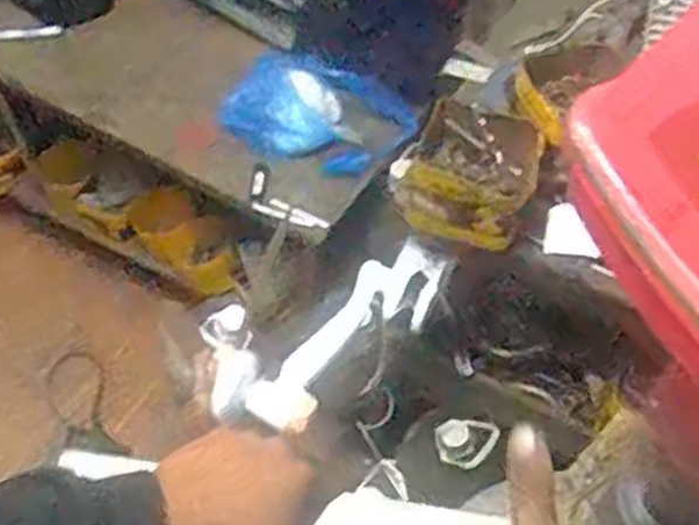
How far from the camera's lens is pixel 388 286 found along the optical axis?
1029 mm

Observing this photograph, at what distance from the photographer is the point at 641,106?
10.02 inches

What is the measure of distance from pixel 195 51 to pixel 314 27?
21.6 centimetres

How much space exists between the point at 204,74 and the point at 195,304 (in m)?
0.41

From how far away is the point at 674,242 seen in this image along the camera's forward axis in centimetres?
24.4

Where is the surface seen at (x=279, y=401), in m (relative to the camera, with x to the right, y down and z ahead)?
(-0.076, 0.150, 0.972)

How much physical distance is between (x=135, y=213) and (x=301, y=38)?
44.4 centimetres

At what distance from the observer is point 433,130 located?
96.1cm

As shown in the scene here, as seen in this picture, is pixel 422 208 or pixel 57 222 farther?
pixel 57 222

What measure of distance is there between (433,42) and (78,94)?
0.65 meters

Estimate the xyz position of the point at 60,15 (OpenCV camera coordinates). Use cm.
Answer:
(-51.8, -44.4, 159.4)

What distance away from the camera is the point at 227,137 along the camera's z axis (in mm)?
1490

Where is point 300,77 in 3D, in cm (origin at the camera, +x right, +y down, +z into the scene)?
(-7.8, -29.4, 139.9)

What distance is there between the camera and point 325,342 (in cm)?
100.4

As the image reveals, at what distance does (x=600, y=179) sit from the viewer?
26.5 cm

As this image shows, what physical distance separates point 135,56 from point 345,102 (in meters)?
0.43

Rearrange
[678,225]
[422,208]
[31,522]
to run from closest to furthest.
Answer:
[678,225]
[31,522]
[422,208]

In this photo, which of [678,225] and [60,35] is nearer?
[678,225]

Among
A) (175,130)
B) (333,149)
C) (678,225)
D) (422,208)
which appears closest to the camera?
(678,225)

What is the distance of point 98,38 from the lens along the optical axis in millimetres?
1602

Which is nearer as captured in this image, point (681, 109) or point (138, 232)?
point (681, 109)

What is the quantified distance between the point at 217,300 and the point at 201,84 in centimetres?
38.2

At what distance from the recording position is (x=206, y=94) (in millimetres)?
1559
